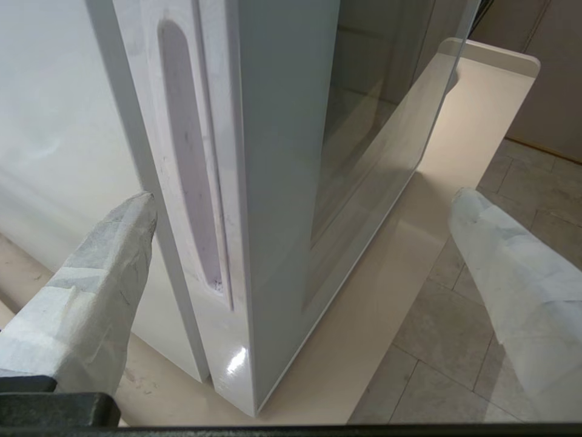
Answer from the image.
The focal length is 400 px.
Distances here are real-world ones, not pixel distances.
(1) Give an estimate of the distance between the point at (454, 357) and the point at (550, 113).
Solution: The point at (454, 357) and the point at (550, 113) sit about 1.36 m from each other.
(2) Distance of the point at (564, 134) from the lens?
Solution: In this image, the depth of the point at (564, 134) is roughly 1.97 m.
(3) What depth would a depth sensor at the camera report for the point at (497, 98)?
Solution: Measured from the camera, the point at (497, 98) is 0.70 m away.
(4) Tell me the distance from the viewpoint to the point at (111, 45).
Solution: The camera sees the point at (111, 45) at a depth of 0.12 m.
